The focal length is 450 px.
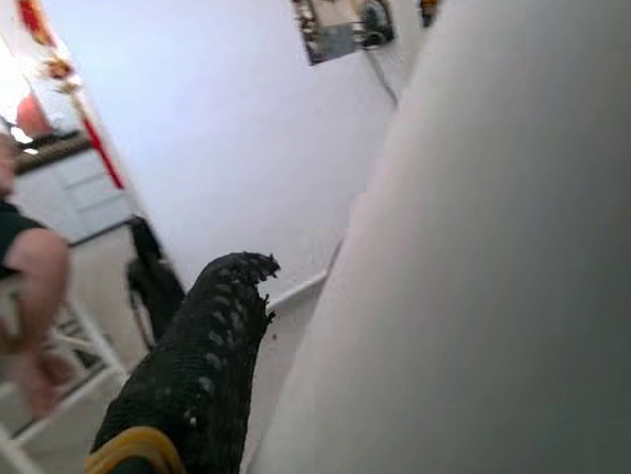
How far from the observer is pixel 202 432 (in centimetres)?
6.4

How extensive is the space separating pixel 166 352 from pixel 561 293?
0.054 metres

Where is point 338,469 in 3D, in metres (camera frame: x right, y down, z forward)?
(0.003, 0.031, 0.059)

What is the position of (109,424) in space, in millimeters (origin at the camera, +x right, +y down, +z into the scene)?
(-30, 27, 64)

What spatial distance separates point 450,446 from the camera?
2.07 inches

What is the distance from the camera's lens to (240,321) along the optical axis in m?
0.074

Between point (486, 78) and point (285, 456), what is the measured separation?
5.6 centimetres

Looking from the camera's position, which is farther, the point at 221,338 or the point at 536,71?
the point at 221,338

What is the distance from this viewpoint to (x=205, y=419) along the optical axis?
0.213 feet

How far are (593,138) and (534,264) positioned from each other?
0.043ft

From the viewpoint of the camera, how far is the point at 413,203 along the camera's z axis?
0.050 metres

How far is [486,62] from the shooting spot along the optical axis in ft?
0.137

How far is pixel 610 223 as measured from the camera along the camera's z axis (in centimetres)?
4.3

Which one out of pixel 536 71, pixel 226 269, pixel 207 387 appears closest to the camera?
pixel 536 71

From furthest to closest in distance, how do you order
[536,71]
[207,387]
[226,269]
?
[226,269]
[207,387]
[536,71]

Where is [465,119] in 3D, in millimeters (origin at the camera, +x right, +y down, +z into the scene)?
(15, -12, 45)

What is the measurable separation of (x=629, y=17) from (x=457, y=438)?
5.3 centimetres

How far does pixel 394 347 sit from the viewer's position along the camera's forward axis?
0.052 metres

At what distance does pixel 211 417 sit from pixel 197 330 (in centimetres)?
1.3

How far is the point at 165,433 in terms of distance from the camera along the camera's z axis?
6.2 centimetres

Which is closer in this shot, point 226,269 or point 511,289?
point 511,289

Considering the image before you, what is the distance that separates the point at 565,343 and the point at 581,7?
0.040 meters

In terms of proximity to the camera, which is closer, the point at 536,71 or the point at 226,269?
the point at 536,71
